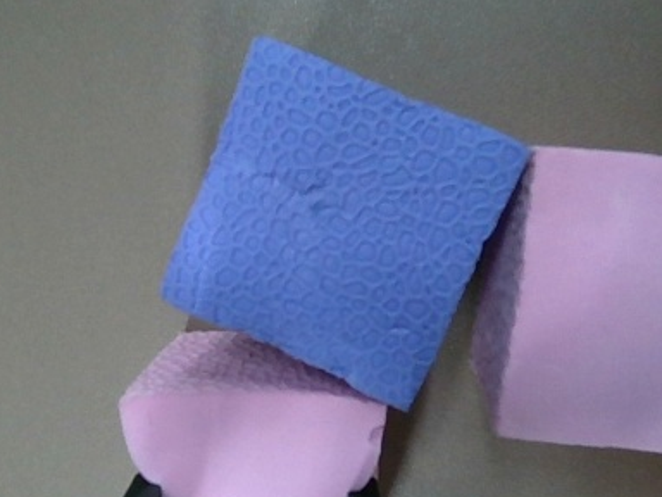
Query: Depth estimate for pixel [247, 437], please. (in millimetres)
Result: Pixel [247, 437] sits about 138 mm away.
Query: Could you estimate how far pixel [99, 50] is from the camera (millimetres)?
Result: The depth is 196 mm.
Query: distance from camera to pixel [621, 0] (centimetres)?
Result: 18.0 cm, roughly.
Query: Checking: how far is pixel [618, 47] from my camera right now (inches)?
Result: The camera is 7.2 in from pixel [618, 47].
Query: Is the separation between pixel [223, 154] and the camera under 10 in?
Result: Yes.
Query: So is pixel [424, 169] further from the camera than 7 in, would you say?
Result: No.
